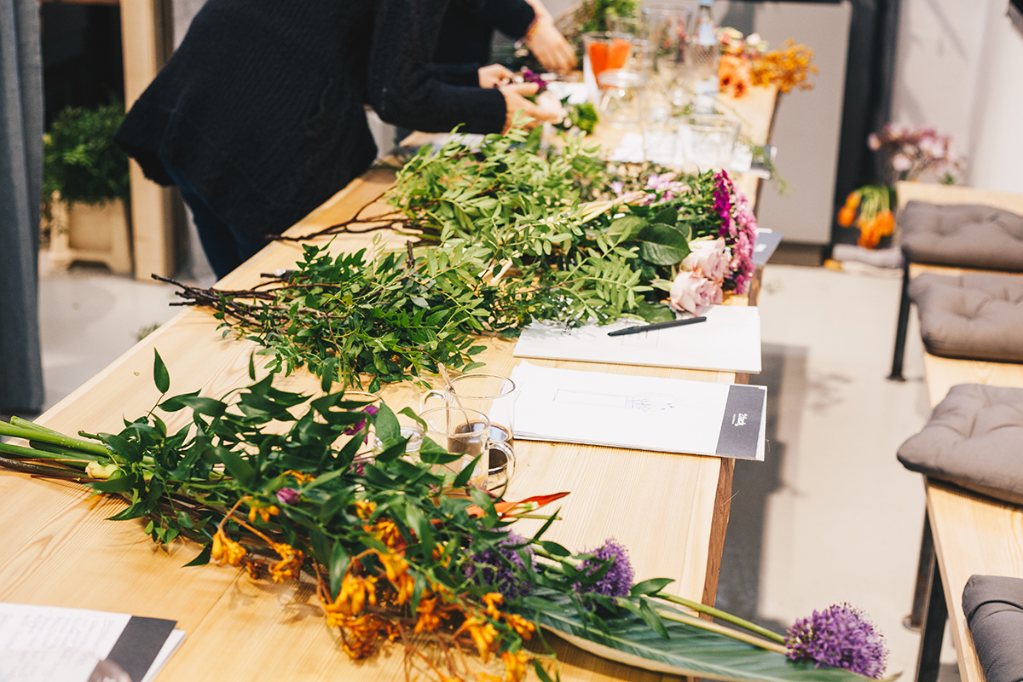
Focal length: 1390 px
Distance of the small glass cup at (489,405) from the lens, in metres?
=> 1.514
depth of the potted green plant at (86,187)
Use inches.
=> 153.5
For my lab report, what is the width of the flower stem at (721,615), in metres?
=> 0.007
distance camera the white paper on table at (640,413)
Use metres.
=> 1.645
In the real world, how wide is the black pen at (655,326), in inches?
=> 0.3
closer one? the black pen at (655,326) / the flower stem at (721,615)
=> flower stem
